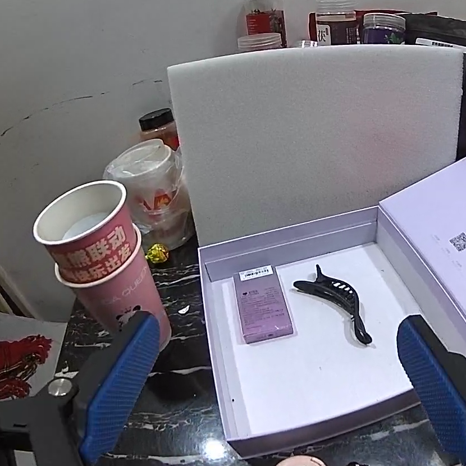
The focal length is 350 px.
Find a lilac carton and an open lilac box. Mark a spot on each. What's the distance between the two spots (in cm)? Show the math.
Lilac carton: pixel (263, 306), depth ≈ 35.0 cm
Open lilac box: pixel (333, 382), depth ≈ 29.1 cm
Gap in the image plane ≈ 9.0 cm
Depth gap = 35.0 - 29.1 = 5.9 cm
Straight-line distance = √(gap in the image plane² + depth gap²) = √(9.0² + 5.9²) = 10.8 cm
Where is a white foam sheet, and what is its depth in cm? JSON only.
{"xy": [322, 135], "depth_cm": 37.7}
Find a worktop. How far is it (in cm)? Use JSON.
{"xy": [176, 449], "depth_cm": 25.0}
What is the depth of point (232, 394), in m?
0.290
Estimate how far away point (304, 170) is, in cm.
39.8
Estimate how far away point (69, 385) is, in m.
0.067
